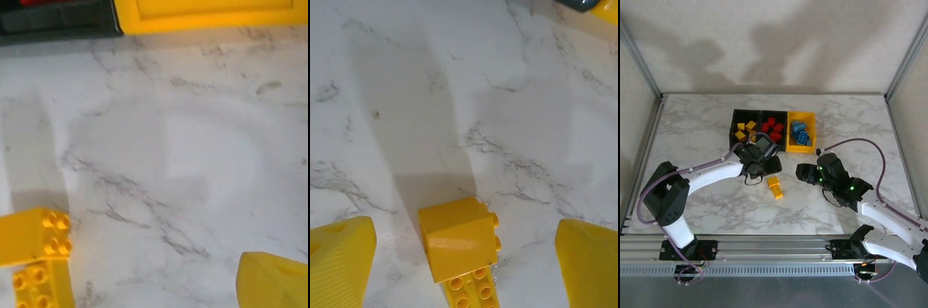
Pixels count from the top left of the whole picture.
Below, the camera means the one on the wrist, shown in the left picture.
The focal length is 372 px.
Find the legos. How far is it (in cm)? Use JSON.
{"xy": [32, 235], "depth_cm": 22.9}
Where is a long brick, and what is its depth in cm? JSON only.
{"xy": [44, 305], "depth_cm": 22.2}
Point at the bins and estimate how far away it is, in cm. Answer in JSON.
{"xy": [219, 6], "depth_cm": 21.4}
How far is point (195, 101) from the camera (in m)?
0.243
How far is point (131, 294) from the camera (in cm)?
22.3
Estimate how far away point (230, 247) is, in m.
0.207
